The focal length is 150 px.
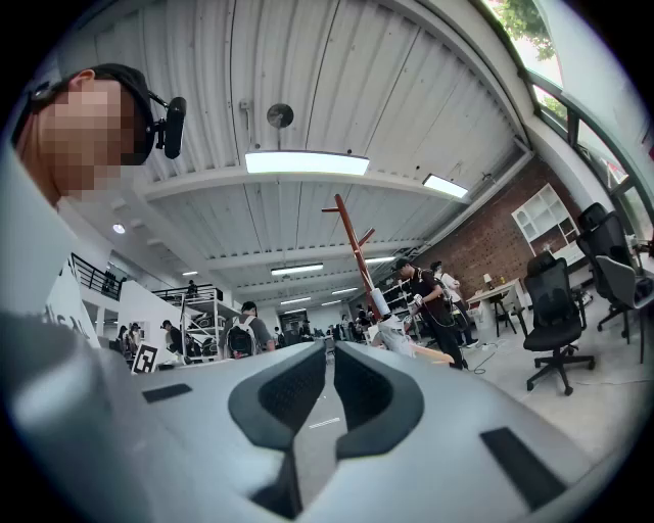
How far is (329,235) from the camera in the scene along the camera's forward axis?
10.686ft

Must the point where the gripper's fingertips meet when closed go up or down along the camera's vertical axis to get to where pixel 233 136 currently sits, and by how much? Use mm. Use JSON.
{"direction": "up", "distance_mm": 1344}

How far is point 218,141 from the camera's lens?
3.647 ft

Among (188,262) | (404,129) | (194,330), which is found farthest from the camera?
(188,262)

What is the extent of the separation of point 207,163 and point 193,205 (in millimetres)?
726

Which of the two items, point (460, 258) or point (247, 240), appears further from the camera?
point (460, 258)

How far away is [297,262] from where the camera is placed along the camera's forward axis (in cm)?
390.7

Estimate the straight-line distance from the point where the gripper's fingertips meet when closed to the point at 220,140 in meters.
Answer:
1.99

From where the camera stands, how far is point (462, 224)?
3193 mm

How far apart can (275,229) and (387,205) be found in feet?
7.03

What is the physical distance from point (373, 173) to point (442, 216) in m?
2.78

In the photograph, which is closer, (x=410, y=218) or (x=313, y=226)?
(x=313, y=226)

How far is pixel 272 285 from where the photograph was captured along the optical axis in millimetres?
4441

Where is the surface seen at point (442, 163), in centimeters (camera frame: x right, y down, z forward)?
(184.5, -166.3, 194.5)

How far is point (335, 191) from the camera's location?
2195mm

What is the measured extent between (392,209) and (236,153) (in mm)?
2780

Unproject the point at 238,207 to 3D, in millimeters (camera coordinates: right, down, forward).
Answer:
(-1340, -830, 1983)

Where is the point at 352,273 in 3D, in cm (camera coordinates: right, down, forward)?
(71.5, 28.4, 514.7)

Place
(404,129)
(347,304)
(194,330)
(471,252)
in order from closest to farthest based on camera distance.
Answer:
(404,129)
(194,330)
(471,252)
(347,304)

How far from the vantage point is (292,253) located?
336.7 centimetres

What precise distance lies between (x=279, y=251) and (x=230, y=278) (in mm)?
1752

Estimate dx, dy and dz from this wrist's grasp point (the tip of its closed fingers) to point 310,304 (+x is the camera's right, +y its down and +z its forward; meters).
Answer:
(-0.698, 1.322, 5.067)

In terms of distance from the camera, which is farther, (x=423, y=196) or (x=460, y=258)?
(x=460, y=258)

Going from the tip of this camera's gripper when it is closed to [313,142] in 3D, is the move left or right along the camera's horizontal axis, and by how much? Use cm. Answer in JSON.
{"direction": "left", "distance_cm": 18.7}

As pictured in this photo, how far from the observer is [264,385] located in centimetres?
6.0

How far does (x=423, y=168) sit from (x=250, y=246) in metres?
3.42

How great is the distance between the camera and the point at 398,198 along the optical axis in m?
2.62
